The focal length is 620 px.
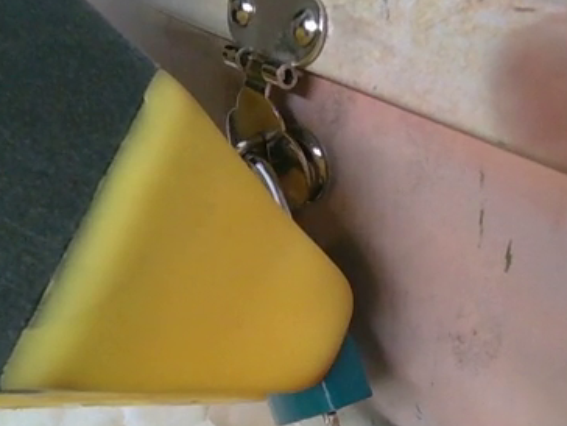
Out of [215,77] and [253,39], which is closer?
[253,39]

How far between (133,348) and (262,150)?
46 mm

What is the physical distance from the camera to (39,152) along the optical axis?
0.06m

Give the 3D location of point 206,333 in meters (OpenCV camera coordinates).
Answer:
(-0.008, 0.013, 0.067)

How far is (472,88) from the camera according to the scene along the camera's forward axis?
0.07m

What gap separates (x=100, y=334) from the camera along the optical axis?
0.195 feet

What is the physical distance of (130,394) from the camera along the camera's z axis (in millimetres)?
62

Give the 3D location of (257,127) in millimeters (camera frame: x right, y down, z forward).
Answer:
(-4, -14, 100)

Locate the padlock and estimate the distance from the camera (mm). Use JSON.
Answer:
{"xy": [315, 398], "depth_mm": 82}

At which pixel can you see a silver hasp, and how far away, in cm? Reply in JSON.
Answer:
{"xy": [274, 16], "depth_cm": 9.0}

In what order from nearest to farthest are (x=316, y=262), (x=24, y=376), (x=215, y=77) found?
(x=24, y=376) → (x=316, y=262) → (x=215, y=77)

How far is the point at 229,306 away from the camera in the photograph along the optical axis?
0.07 metres

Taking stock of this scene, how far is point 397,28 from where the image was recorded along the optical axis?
0.07 m

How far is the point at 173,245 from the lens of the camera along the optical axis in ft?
0.21

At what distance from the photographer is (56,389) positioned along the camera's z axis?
5.7 cm

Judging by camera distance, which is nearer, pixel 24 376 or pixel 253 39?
pixel 24 376

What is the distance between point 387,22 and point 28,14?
3.9 centimetres

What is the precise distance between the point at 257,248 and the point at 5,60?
0.105ft
